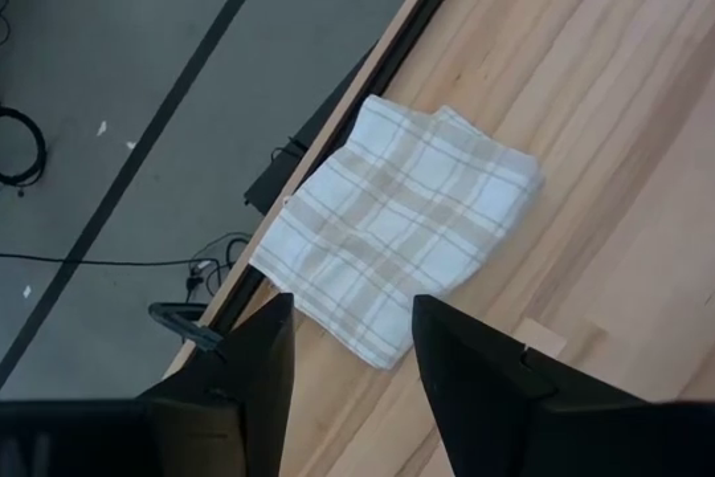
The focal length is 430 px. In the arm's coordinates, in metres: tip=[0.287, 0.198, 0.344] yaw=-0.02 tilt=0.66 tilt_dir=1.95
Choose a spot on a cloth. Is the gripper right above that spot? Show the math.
Cloth: pixel (399, 245)
Spot straight below the gripper: (428, 344)
Gap right in the picture ≈ -0.021 m
Gap up in the picture ≈ 0.097 m
Picture right, in the arm's axes = (cos(yaw), sin(yaw)) = (cos(-0.02), sin(-0.02)) = (1.000, -0.020)
Picture up, in the arm's axes = (-sin(yaw), cos(yaw)) = (0.020, 1.000)
Move = gap right * picture right + gap up * picture up = -0.021 * (1.000, -0.020) + 0.097 * (0.020, 1.000) = (-0.019, 0.097) m
New position = tip + move = (0.287, 0.198) + (-0.019, 0.097) = (0.268, 0.295) m
Distance to move = sqrt((-0.019)^2 + 0.097^2) = 0.099 m
Lined up (within 0.02 m)? 0.099 >= 0.02, so no
